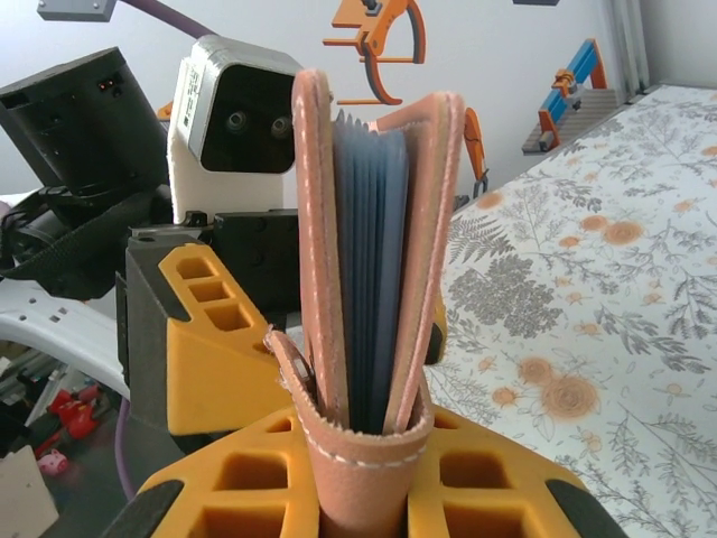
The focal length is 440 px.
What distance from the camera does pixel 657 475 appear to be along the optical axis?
1.015 ft

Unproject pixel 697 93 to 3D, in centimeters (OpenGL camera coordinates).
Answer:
(48.1, 24.9, -62.4)

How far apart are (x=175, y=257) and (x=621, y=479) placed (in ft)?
1.130

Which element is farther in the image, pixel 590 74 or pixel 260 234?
pixel 590 74

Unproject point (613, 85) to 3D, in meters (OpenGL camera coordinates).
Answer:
(0.441, 0.317, -0.761)

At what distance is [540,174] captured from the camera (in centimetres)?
66.5

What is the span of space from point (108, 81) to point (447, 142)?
200 millimetres

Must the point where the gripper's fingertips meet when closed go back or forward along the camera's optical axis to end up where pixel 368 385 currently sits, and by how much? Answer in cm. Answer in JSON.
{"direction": "back", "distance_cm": 2.9}

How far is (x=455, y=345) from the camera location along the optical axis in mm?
494

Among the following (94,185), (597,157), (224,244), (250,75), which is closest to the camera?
(250,75)

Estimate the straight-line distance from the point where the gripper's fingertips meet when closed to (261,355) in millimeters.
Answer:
38

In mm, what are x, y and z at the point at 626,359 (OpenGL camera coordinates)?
(234, -80, -384)

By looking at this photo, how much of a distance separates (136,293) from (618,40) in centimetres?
85.9

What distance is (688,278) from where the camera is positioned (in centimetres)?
41.2

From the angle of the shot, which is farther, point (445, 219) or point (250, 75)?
point (250, 75)

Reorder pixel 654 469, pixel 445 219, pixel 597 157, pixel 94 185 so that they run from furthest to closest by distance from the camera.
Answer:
pixel 597 157
pixel 654 469
pixel 94 185
pixel 445 219

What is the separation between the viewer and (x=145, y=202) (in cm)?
21.9

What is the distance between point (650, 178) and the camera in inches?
21.24

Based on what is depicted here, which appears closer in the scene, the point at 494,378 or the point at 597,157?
the point at 494,378

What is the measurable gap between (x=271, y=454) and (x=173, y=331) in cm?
5.9

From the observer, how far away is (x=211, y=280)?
0.442 feet

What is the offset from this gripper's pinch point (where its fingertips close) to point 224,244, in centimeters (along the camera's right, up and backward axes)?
(-5.5, 4.3, -8.4)

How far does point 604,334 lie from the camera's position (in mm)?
412

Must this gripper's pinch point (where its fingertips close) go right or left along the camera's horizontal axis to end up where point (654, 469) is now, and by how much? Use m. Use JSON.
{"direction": "right", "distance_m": 0.211}

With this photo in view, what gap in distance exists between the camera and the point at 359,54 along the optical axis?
0.635 metres

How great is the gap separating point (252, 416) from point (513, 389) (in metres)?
0.351

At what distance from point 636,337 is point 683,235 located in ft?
0.464
